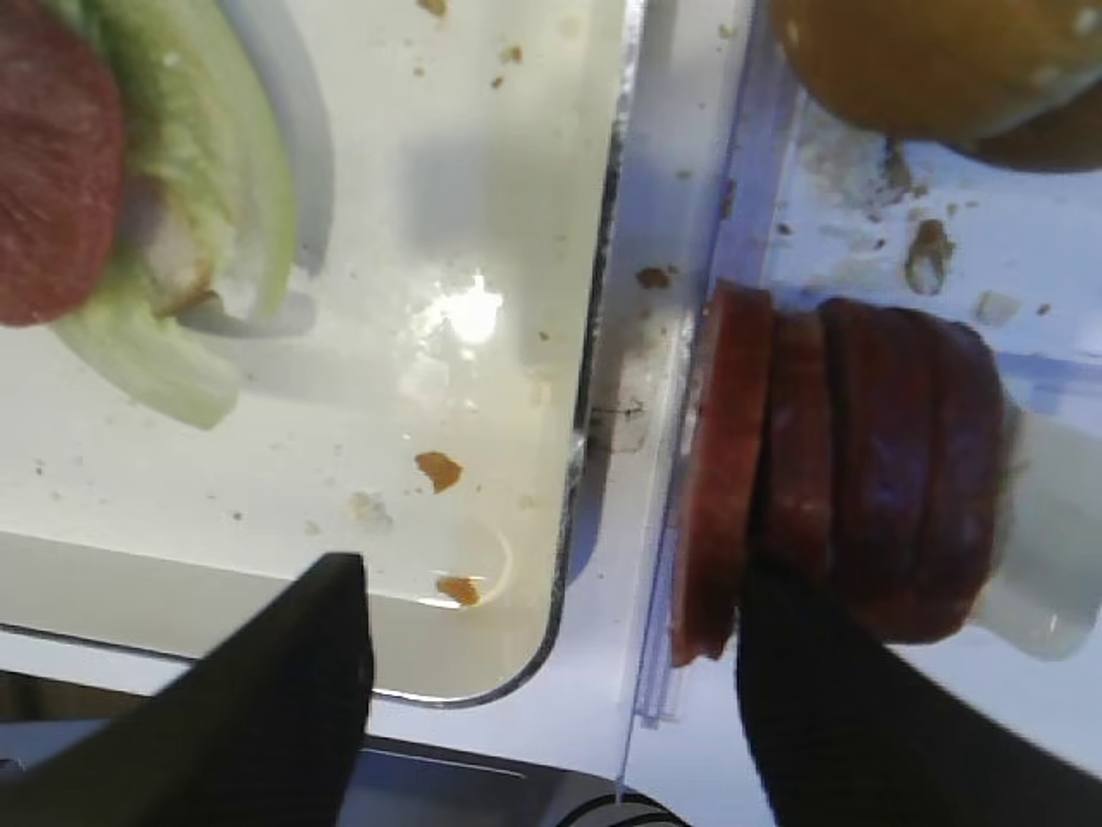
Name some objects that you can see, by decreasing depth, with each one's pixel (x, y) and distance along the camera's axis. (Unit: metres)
clear plastic cutting board: [410, 405], 0.194 m
green lettuce leaf: [162, 366], 0.168 m
green lettuce leaf: [204, 131], 0.158 m
red sausage slice: [62, 114], 0.146 m
red sausage slice: [954, 559], 0.133 m
red sausage slice: [736, 343], 0.130 m
red sausage slice: [880, 383], 0.130 m
red sausage slice: [799, 462], 0.127 m

